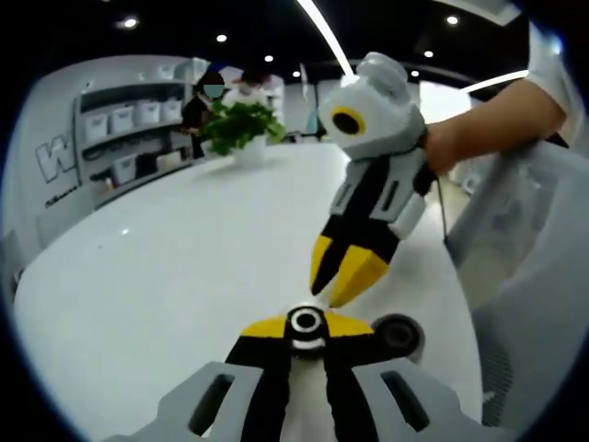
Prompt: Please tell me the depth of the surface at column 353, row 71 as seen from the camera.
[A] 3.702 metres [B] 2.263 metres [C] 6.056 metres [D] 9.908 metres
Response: A

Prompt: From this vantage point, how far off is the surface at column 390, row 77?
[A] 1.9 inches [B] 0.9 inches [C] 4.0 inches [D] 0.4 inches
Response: C

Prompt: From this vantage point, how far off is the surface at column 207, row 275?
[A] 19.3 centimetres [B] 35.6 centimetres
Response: A

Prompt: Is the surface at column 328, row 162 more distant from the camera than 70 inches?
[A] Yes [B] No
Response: B

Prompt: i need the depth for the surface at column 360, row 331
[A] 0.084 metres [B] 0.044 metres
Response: A

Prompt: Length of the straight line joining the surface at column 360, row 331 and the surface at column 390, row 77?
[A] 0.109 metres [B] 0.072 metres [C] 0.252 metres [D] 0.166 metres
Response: D

